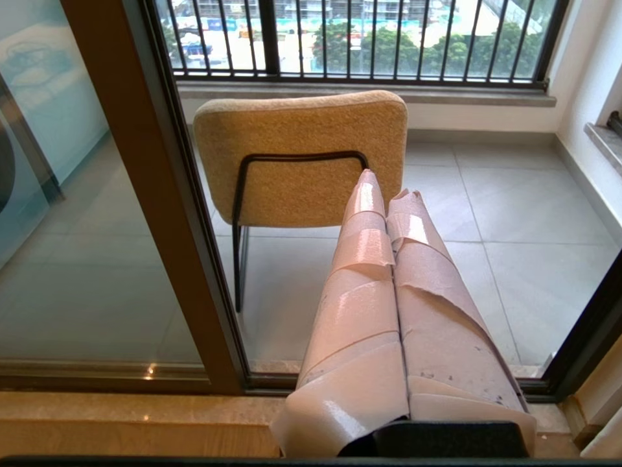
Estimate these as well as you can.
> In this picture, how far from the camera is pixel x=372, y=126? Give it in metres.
1.007 m
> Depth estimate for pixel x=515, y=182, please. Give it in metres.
1.946 m
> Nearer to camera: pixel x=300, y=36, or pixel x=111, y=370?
pixel x=111, y=370
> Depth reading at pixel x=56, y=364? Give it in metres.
1.171 m
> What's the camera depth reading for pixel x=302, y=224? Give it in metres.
1.243 m
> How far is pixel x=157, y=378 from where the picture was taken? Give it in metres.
1.151 m
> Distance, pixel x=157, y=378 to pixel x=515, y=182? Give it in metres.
1.731 m
